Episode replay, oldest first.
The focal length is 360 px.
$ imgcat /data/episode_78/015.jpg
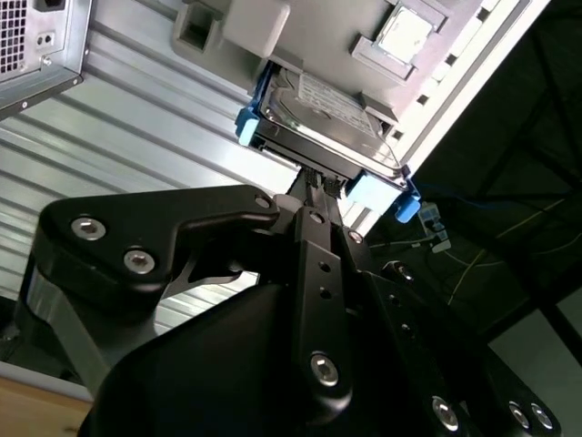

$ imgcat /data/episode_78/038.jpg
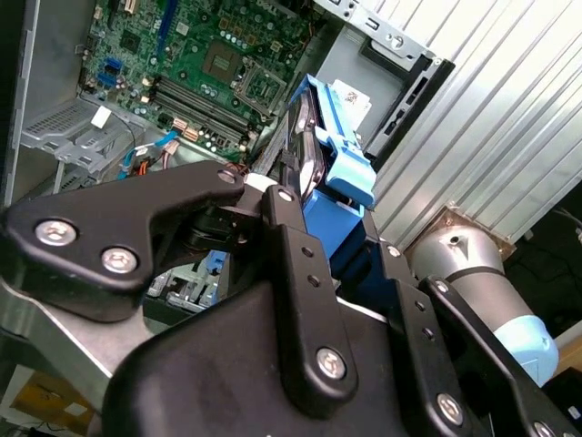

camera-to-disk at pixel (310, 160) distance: 14.0cm.
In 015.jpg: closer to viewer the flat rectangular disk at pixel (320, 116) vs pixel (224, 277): Pixel (224, 277).
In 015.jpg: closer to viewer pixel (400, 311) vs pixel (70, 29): Pixel (400, 311).
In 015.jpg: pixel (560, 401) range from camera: 134.0cm.
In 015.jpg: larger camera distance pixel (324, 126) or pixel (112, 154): Pixel (112, 154).
